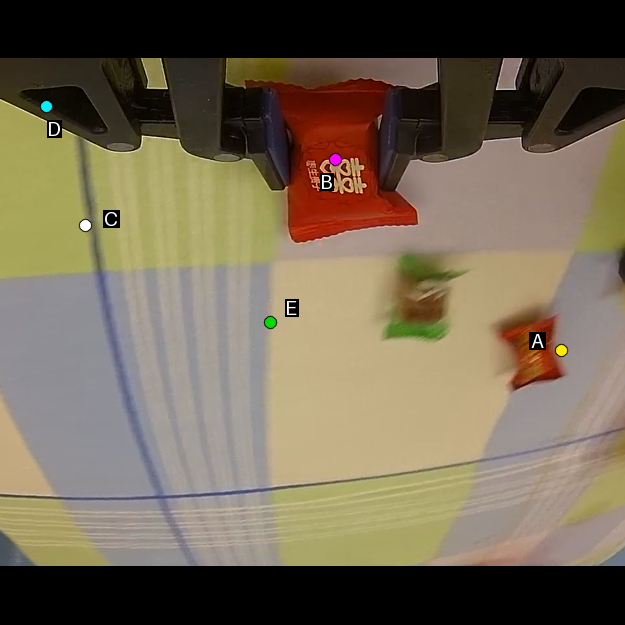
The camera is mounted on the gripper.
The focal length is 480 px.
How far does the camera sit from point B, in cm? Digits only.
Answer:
13.2
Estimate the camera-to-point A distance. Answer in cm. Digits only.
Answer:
26.6
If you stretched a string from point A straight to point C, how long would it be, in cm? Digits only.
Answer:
26.2
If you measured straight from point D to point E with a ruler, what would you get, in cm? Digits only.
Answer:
15.8
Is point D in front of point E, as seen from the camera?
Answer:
Yes
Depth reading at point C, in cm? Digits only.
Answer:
17.5
